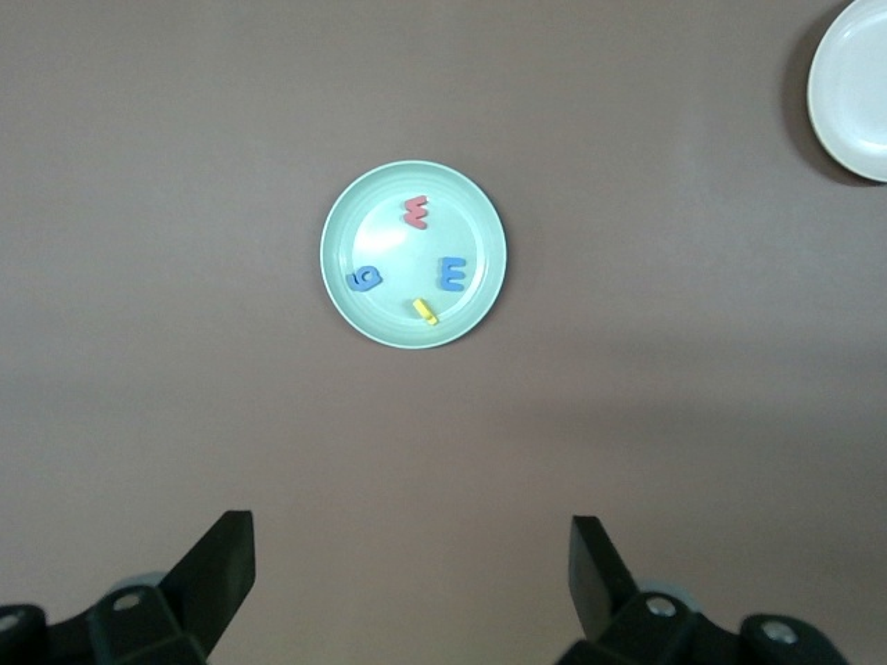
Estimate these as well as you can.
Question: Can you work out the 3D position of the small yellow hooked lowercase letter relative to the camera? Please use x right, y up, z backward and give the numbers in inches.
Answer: (-1.2, 1.4, -23.3)

